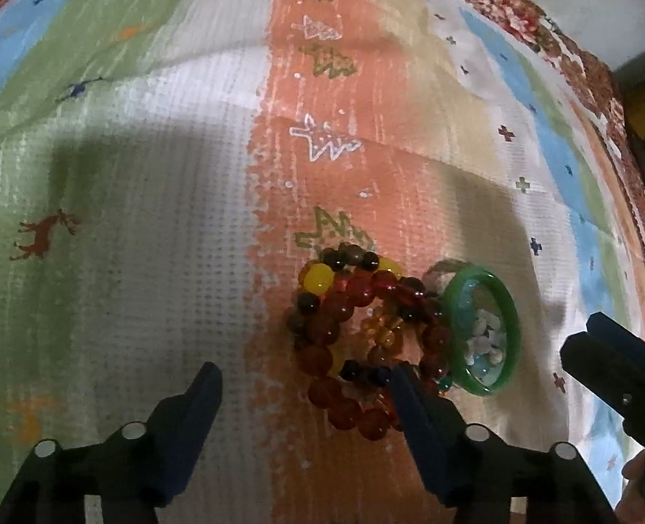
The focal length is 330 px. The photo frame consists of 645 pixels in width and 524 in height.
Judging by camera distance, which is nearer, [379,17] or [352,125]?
[352,125]

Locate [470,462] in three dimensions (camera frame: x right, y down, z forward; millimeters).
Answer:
(38, 49, 64)

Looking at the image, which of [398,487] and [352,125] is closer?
[398,487]

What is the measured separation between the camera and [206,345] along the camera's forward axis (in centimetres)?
12.1

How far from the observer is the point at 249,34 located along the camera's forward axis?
0.618ft

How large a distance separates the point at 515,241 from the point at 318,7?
262 millimetres

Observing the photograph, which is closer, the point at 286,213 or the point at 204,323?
the point at 204,323

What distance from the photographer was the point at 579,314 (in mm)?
238

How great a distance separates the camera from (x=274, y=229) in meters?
0.15

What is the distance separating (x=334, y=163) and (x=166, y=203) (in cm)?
9.1

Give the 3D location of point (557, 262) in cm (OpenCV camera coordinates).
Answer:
(21.2, -0.5, 23.9)

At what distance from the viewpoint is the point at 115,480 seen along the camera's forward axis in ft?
0.16

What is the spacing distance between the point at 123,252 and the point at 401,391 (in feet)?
0.40

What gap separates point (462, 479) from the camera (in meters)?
0.06

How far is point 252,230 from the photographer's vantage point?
0.14 m

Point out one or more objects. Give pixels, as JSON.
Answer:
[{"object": "green bangle", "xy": [512, 331]}]

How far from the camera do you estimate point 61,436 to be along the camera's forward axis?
3.28 inches

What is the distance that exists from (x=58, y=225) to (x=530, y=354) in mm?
293
